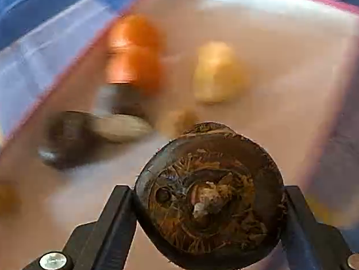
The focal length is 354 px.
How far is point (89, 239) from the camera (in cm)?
8.6
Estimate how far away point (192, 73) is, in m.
0.27
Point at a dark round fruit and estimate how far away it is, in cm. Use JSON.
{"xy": [211, 203], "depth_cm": 9.6}
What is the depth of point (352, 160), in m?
0.22
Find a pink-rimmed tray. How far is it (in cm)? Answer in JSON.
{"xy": [346, 66], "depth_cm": 22.1}
